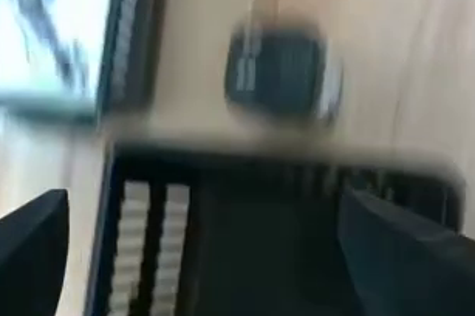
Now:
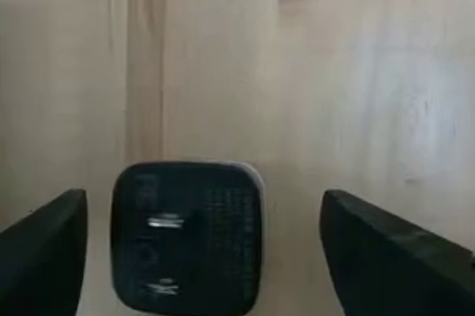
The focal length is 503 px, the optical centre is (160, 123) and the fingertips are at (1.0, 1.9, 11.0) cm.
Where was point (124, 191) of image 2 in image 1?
[237, 45]
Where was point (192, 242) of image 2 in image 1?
[275, 73]
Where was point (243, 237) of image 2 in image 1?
[308, 71]
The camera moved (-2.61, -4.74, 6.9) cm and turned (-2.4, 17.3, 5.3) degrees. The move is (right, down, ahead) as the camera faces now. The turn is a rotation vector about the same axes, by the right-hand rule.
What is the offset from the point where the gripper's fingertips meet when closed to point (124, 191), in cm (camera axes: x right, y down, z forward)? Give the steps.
In image 1: (237, 45)
Lens distortion: small
With the camera's turn undone = (237, 45) rotated by (2.4, -17.3, -5.3) degrees = (76, 23)
Shift in y = 23 - 191 = -168 px
Pixels from centre = 23 - 123 = -100 px
Depth = (focal length × move down - pixels from centre × move ahead) / shift = (503 × (-4.74) - (-100) × 6.9) / (-168) = (-2384.22 - (-690)) / (-168) = -1694.22 / (-168) = 10.1 cm
Right of the camera = (x - centre x) × depth / focal length = (124 - 160) × 10.1 / 503 = -0.7 cm
Down from the camera = (y - centre y) × depth / focal length = (191 - 123) × 10.1 / 503 = 1.4 cm
Offset = (right, down, depth) - fingertips = (-0.7, 1.4, 10.1) - (1.0, 1.9, 11.0) = (-1.7, -0.5, -0.9) cm
Between the fingers? yes
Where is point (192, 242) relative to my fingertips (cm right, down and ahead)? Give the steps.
In image 1: (275, 73)
Lens distortion: small
With the camera's turn undone = (275, 73) rotated by (2.4, -17.3, -5.3) degrees = (116, 49)
Shift in y = 49 - 242 = -193 px
Pixels from centre = 49 - 123 = -74 px
Depth = (focal length × move down - pixels from centre × move ahead) / shift = (503 × (-4.74) - (-74) × 6.9) / (-193) = (-2384.22 - (-510.6)) / (-193) = -1873.62 / (-193) = 9.7 cm
Right of the camera = (x - centre x) × depth / focal length = (192 - 160) × 9.7 / 503 = 0.6 cm
Down from the camera = (y - centre y) × depth / focal length = (242 - 123) × 9.7 / 503 = 2.3 cm
Offset = (right, down, depth) - fingertips = (0.6, 2.3, 9.7) - (1.0, 1.9, 11.0) = (-0.4, 0.4, -1.3) cm
Between the fingers? yes
